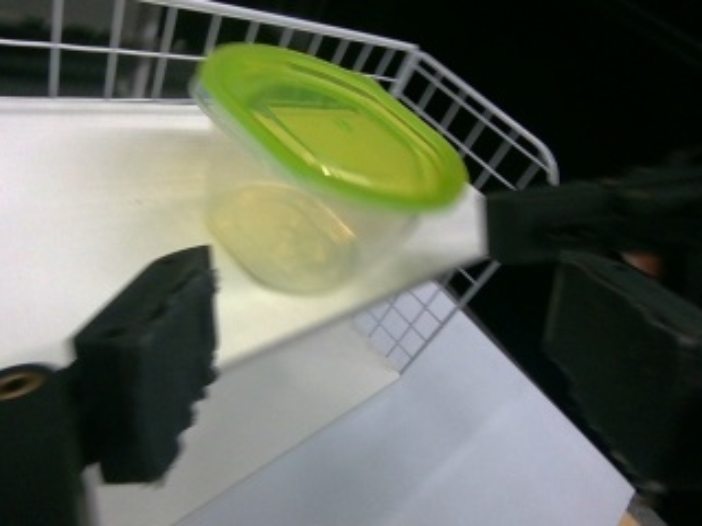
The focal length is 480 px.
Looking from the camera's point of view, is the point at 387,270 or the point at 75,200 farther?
the point at 387,270

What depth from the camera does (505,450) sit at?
46.5 centimetres

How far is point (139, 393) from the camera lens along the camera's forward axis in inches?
2.59

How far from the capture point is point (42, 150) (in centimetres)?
18.9

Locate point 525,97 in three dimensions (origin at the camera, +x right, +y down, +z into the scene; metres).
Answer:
(0.278, -0.265, 0.765)

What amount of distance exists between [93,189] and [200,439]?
0.671 ft

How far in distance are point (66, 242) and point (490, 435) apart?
42.5 centimetres

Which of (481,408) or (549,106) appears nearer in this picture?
(481,408)

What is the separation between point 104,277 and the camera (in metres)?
0.159

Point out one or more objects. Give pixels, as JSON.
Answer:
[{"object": "wire basket", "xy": [488, 104]}, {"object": "green-lidded container", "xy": [323, 165]}]

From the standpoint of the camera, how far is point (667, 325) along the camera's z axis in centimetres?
7.1

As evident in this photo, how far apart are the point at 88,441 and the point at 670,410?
0.085m

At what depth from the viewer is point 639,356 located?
2.97 inches

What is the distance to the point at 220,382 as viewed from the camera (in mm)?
361

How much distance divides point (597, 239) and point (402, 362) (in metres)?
0.321

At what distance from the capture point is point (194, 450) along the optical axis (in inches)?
12.48

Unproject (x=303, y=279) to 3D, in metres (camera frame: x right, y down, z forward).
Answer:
(-0.019, 0.007, 0.192)
